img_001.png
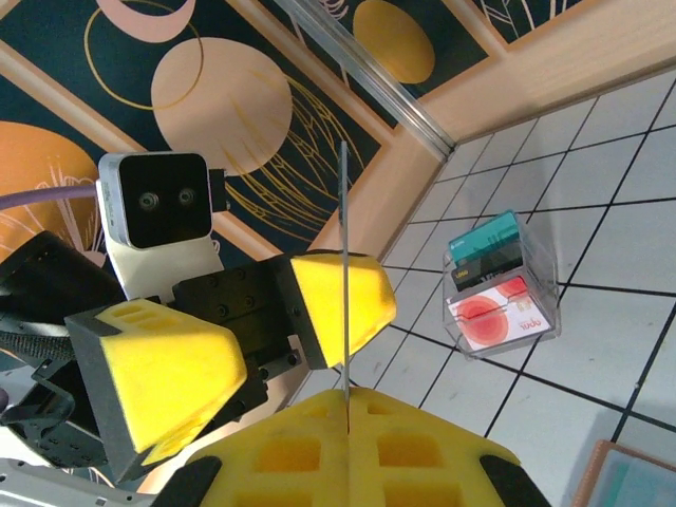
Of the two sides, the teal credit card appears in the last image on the right.
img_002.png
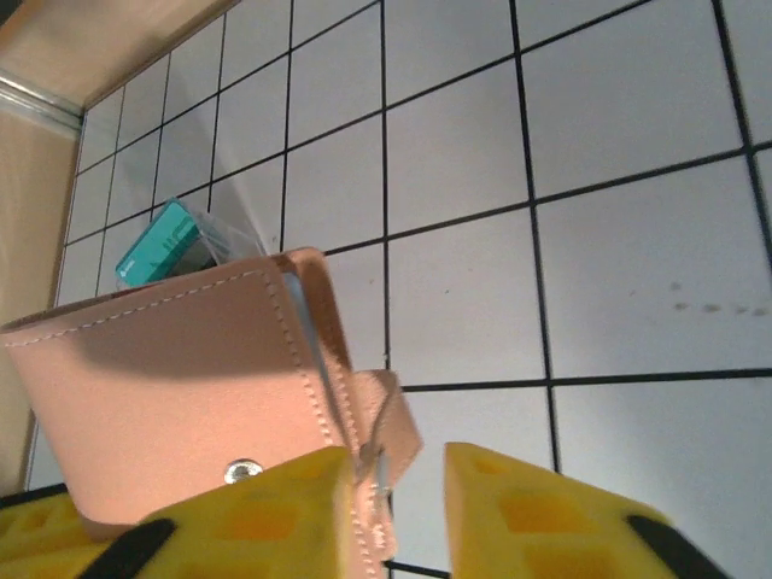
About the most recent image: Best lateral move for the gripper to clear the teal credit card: right.
